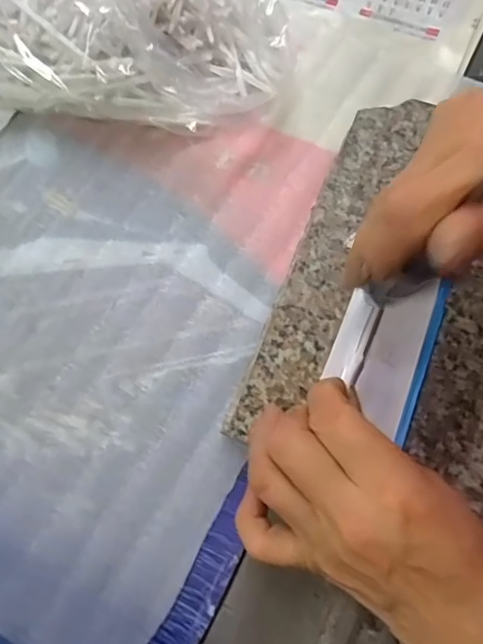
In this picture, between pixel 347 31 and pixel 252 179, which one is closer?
pixel 252 179

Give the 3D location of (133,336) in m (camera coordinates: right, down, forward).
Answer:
(-0.070, 0.009, 0.302)

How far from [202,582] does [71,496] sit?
87 mm

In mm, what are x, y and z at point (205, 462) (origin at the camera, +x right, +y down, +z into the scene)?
(-22, 81, 281)

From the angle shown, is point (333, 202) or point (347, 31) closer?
point (333, 202)

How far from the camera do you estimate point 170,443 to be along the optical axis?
0.284m

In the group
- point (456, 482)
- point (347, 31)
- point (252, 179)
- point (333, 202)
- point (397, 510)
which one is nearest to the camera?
point (397, 510)

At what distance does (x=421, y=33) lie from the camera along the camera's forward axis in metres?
0.371

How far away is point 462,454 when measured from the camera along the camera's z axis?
256 mm

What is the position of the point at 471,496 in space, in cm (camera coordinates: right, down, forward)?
(11.2, 8.5, 25.1)

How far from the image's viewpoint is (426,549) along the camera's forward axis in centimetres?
19.4

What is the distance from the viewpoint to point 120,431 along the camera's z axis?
0.942 ft

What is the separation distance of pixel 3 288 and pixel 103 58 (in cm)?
16.5

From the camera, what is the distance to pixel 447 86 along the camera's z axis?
346 mm

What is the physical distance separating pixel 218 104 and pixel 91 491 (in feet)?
0.887

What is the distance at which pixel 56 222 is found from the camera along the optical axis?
323 mm

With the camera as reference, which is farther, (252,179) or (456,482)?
(252,179)

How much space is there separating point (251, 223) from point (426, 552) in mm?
210

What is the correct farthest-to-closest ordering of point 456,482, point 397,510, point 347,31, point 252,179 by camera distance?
1. point 347,31
2. point 252,179
3. point 456,482
4. point 397,510

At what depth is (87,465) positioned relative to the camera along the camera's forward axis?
28.2cm

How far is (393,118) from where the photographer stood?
313 millimetres

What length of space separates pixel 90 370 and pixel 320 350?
141mm

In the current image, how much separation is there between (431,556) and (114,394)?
185 mm
